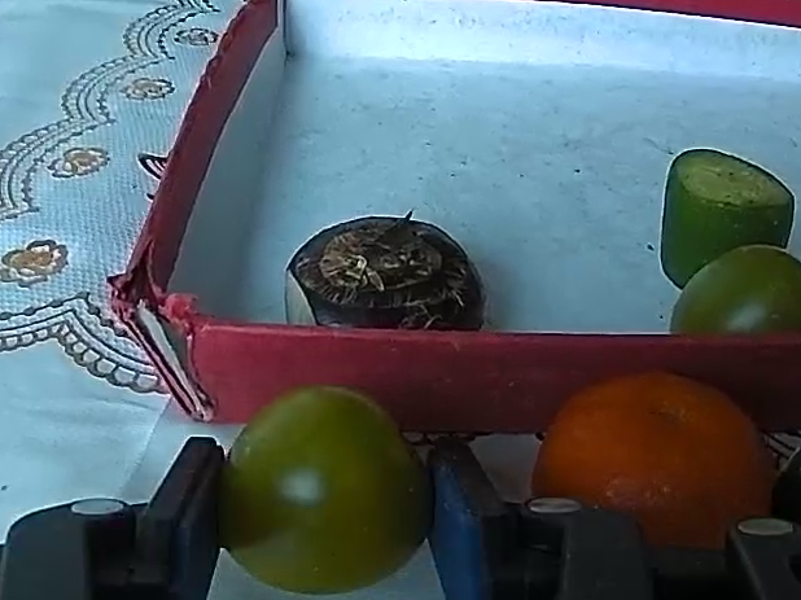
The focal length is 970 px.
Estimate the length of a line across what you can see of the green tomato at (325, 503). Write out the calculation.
True size ≈ 3.1 cm
Edges: (325, 386), (325, 592)
Apparent size = 592 - 386 = 206 px
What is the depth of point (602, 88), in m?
0.326
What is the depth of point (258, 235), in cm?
25.3
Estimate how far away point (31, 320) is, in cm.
22.4
